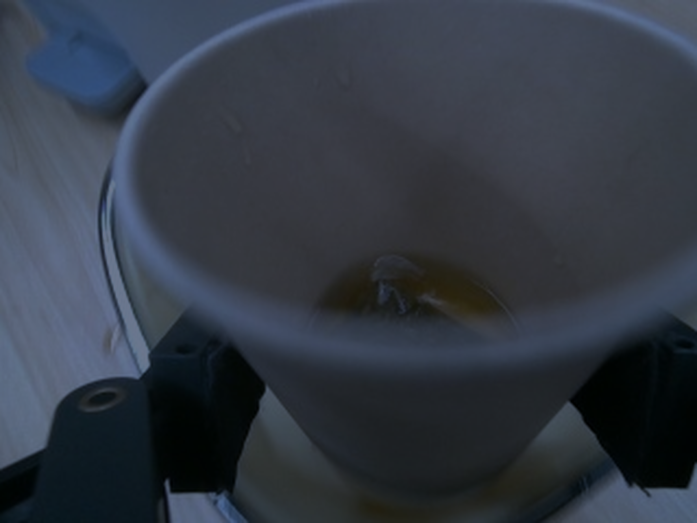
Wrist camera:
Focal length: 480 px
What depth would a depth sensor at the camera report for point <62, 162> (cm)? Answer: 29.7 centimeters
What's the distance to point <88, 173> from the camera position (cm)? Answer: 29.2 centimeters
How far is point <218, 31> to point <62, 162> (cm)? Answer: 12.7 centimeters
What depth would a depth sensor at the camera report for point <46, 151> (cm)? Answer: 30.1 centimeters
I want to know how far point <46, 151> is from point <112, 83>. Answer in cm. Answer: 6.6 centimeters
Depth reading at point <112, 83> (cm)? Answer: 27.8 centimeters
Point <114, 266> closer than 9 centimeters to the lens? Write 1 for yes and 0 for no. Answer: 0
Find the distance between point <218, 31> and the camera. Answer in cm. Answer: 26.8 centimeters
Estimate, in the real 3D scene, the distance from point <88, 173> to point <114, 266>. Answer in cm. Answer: 20.8 centimeters
